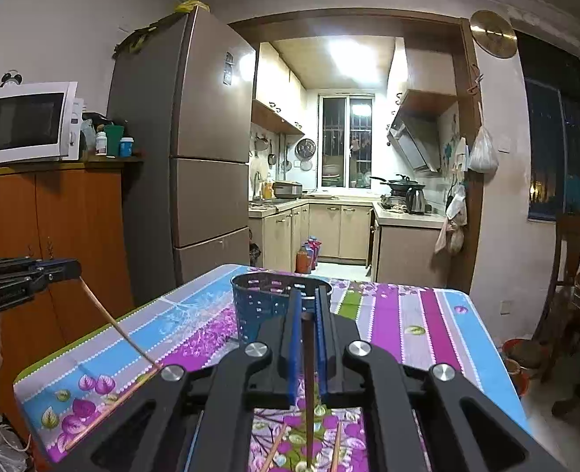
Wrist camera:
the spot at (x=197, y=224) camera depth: 42.9 in
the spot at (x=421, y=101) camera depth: 64.6 in
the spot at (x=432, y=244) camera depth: 63.1 in
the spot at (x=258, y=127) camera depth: 115.6 in
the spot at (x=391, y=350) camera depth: 17.0 in
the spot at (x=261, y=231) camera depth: 75.9 in
